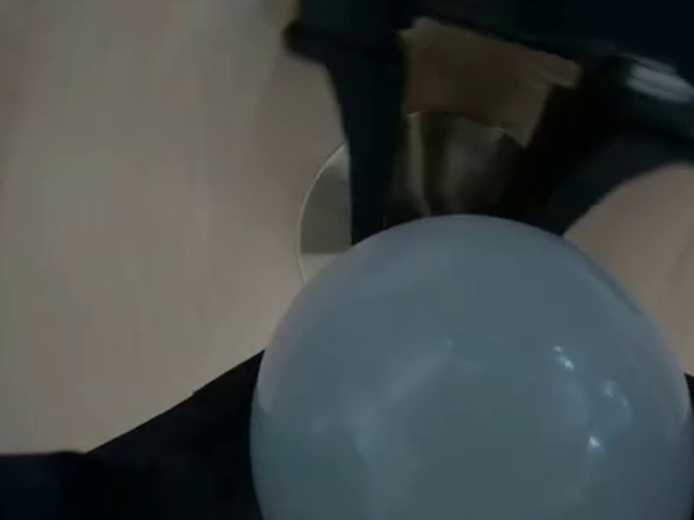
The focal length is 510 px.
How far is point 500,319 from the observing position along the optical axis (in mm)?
61

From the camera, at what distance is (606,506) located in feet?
0.191

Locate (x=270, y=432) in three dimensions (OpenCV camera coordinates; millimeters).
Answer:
(-10, 23, 70)

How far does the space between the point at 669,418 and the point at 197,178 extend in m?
0.185

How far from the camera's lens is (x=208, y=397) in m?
0.076

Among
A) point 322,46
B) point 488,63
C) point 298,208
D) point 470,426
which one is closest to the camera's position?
point 470,426

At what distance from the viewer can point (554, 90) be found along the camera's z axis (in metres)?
0.183

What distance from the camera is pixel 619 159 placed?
133 mm

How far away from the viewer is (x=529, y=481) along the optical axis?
58 millimetres

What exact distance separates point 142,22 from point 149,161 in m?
0.050

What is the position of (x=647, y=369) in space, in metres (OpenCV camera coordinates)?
(0.038, 0.014, 0.062)

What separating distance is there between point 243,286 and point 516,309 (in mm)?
170

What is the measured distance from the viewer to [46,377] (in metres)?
0.241

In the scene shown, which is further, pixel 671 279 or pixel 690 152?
pixel 671 279

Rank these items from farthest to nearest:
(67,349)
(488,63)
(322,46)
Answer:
(67,349)
(488,63)
(322,46)

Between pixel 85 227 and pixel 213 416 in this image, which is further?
pixel 85 227

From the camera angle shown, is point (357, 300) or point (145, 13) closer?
point (357, 300)

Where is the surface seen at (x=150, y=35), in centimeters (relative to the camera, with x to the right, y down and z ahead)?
(-7.2, -8.3, 19.6)

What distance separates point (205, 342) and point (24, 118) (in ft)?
0.370

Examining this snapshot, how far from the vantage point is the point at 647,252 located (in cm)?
19.5

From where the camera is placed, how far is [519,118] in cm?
18.8

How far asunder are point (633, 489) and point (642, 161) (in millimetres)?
102

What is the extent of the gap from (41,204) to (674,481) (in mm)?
234
